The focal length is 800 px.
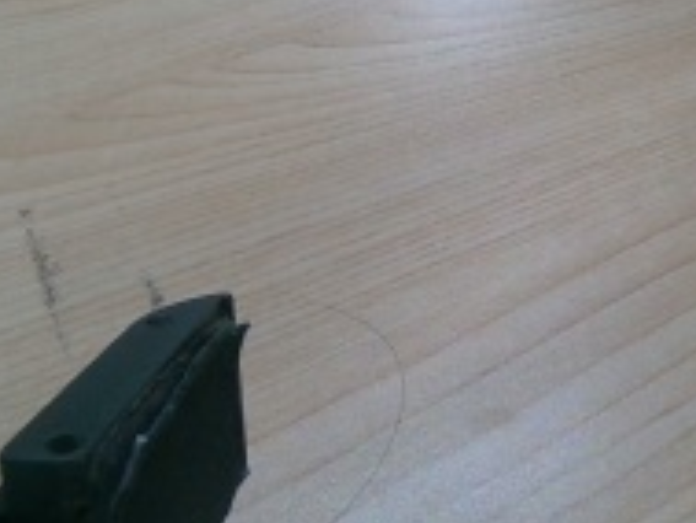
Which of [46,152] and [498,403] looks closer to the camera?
[498,403]

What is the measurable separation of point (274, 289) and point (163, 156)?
1.92 inches

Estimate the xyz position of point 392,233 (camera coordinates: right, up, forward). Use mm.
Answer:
(11, 6, 191)

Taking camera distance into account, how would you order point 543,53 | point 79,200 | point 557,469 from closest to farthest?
point 557,469
point 79,200
point 543,53

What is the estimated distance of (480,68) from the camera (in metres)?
0.222

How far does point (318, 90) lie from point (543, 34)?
0.225ft

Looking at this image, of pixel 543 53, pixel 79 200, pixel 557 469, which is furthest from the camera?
pixel 543 53

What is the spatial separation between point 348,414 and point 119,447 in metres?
0.099

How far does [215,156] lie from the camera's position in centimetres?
20.5

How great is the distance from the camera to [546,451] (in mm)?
159

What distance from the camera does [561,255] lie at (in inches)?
7.35

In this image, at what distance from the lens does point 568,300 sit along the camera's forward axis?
0.590 feet

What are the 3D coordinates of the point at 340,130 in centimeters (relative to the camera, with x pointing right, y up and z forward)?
(-0.1, 3.4, 21.0)

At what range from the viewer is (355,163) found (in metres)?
0.203

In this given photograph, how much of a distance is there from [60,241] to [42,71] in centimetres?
5.7

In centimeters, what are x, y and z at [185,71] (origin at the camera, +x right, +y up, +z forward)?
(-4.3, 5.1, 22.2)

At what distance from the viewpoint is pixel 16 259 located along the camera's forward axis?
0.188m

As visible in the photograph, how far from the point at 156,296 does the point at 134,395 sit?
0.111 m

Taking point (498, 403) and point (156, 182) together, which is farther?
point (156, 182)

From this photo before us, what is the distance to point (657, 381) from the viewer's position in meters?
0.167

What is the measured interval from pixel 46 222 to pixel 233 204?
0.141 feet

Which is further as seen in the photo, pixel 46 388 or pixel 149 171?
pixel 149 171

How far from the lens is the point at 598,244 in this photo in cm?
18.8
